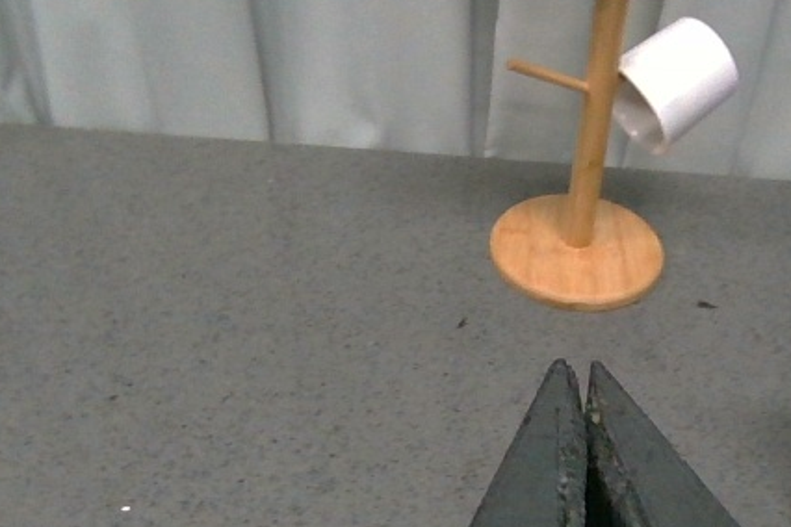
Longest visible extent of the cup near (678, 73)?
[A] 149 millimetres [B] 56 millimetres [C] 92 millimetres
[C]
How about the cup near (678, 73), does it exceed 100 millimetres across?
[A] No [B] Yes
[A]
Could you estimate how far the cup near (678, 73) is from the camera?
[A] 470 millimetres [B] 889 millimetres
[A]
